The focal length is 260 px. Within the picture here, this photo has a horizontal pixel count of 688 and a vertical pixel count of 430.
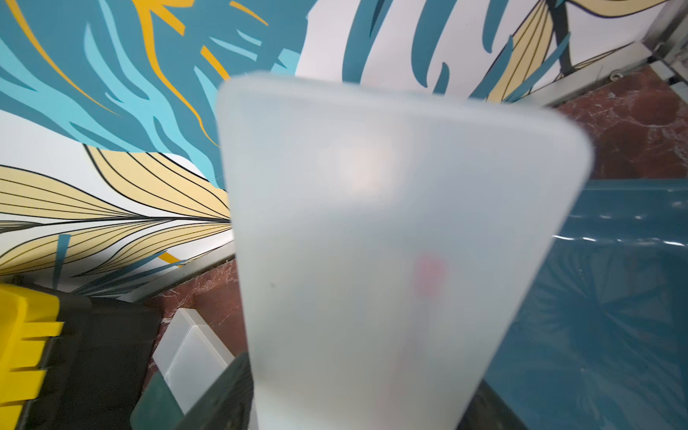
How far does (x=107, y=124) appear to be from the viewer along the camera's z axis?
214mm

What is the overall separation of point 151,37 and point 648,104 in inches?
16.77

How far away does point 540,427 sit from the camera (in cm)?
21.1

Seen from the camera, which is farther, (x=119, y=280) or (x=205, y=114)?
(x=119, y=280)

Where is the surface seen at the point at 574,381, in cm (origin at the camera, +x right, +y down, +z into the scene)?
(18.9, 12.7, 21.0)

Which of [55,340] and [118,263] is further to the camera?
[118,263]

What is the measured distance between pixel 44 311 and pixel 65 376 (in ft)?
0.243

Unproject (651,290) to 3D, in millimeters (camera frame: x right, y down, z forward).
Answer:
(247, 57, 206)

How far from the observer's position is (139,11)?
0.160m

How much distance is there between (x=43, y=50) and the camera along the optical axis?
164mm

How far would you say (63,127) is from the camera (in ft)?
0.677

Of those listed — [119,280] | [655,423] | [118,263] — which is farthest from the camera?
[119,280]

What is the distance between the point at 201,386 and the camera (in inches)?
11.99

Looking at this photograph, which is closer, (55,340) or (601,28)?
(601,28)

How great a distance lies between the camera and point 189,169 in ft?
0.904

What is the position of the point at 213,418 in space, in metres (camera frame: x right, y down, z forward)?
(-0.034, 0.050, 0.068)

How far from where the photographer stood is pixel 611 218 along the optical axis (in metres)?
0.206

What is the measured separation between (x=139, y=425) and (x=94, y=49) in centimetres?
39.8

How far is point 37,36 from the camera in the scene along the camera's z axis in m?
0.158

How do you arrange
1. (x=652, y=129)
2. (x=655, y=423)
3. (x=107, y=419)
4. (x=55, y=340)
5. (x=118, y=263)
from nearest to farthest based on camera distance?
(x=655, y=423)
(x=652, y=129)
(x=55, y=340)
(x=107, y=419)
(x=118, y=263)

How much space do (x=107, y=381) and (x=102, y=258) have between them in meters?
0.151

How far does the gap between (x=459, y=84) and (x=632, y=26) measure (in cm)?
18.4

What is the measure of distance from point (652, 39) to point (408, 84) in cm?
27.2
